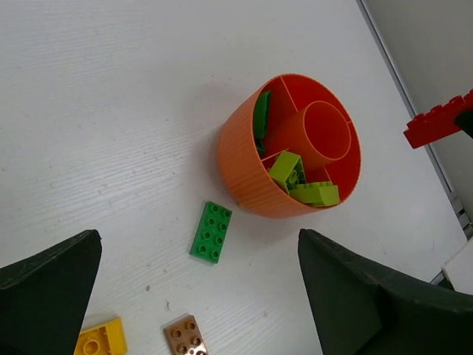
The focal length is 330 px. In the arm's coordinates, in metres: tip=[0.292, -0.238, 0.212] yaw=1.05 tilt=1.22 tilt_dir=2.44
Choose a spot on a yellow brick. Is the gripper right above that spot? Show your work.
Yellow brick: pixel (98, 347)
Going straight down, the gripper lands at: (115, 270)
Error right in the image ~ -0.014 m
Error up in the image ~ -0.067 m
Image right, in the arm's axes = (cos(yaw), sin(yaw)) = (cos(1.05), sin(1.05)) = (0.498, 0.867)
Image up, in the arm's axes = (-sin(yaw), cos(yaw)) = (-0.867, 0.498)
Move = error right * image right + error up * image up = -0.014 * (0.498, 0.867) + (-0.067) * (-0.867, 0.498) = (0.051, -0.046) m
New position = tip + move = (0.292, -0.238) + (0.051, -0.046) = (0.343, -0.284) m
Length of the move = sqrt(0.051**2 + (-0.046)**2) = 0.069 m
Lined up (within 0.02 m)? 0.069 >= 0.02, so no
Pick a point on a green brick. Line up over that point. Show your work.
Green brick: pixel (211, 231)
Going straight down, the gripper lands at: (115, 270)
Error right in the image ~ 0.100 m
Error up in the image ~ 0.045 m
Image right, in the arm's axes = (cos(yaw), sin(yaw)) = (cos(1.05), sin(1.05)) = (0.498, 0.867)
Image up, in the arm's axes = (-sin(yaw), cos(yaw)) = (-0.867, 0.498)
Move = error right * image right + error up * image up = 0.100 * (0.498, 0.867) + 0.045 * (-0.867, 0.498) = (0.011, 0.109) m
New position = tip + move = (0.292, -0.238) + (0.011, 0.109) = (0.303, -0.129) m
Length of the move = sqrt(0.011**2 + 0.109**2) = 0.110 m
Lined up before moving (within 0.02 m)? 0.110 >= 0.02, so no
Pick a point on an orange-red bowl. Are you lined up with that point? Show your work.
Orange-red bowl: pixel (247, 167)
Going straight down, the gripper lands at: (115, 270)
Error right in the image ~ 0.106 m
Error up in the image ~ 0.098 m
Image right, in the arm's axes = (cos(yaw), sin(yaw)) = (cos(1.05), sin(1.05)) = (0.498, 0.867)
Image up, in the arm's axes = (-sin(yaw), cos(yaw)) = (-0.867, 0.498)
Move = error right * image right + error up * image up = 0.106 * (0.498, 0.867) + 0.098 * (-0.867, 0.498) = (-0.032, 0.141) m
New position = tip + move = (0.292, -0.238) + (-0.032, 0.141) = (0.260, -0.097) m
Length of the move = sqrt((-0.032)**2 + 0.141**2) = 0.145 m
Lined up (within 0.02 m)? 0.145 >= 0.02, so no
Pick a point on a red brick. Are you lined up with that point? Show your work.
Red brick: pixel (441, 119)
Going straight down, the gripper lands at: (115, 270)
Error right in the image ~ 0.224 m
Error up in the image ~ 0.116 m
Image right, in the arm's axes = (cos(yaw), sin(yaw)) = (cos(1.05), sin(1.05)) = (0.498, 0.867)
Image up, in the arm's axes = (-sin(yaw), cos(yaw)) = (-0.867, 0.498)
Move = error right * image right + error up * image up = 0.224 * (0.498, 0.867) + 0.116 * (-0.867, 0.498) = (0.011, 0.252) m
New position = tip + move = (0.292, -0.238) + (0.011, 0.252) = (0.303, 0.014) m
Length of the move = sqrt(0.011**2 + 0.252**2) = 0.252 m
Lined up (within 0.02 m)? 0.252 >= 0.02, so no
